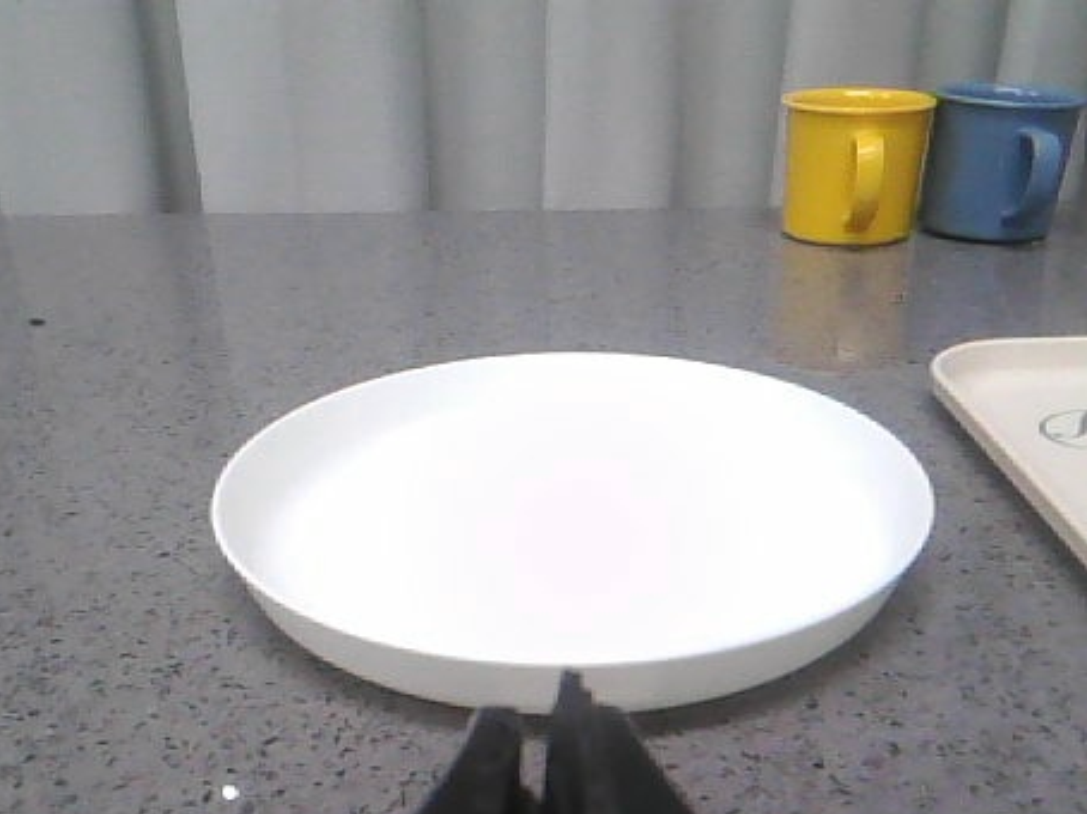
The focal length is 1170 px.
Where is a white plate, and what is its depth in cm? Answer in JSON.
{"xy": [573, 515], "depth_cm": 32.8}
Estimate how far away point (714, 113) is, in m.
0.679
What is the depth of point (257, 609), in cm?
28.6
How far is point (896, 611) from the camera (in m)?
0.279
